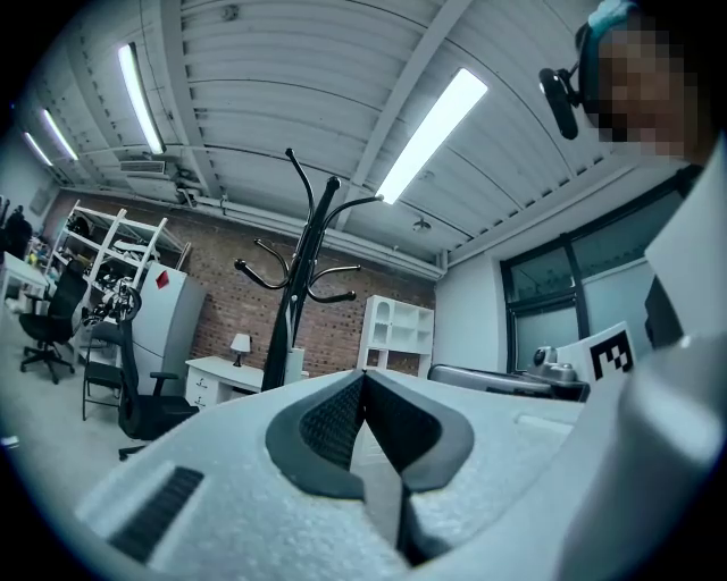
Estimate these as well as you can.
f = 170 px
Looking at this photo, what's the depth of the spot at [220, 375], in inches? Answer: About 46 inches.
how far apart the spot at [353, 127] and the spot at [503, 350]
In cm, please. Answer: My estimate is 280 centimeters.
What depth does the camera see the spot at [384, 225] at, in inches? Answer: Estimated at 92 inches.
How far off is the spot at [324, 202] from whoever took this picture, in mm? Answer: It's about 444 millimeters away.
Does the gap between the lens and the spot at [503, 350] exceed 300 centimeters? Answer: no
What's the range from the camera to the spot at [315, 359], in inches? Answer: 80 inches.
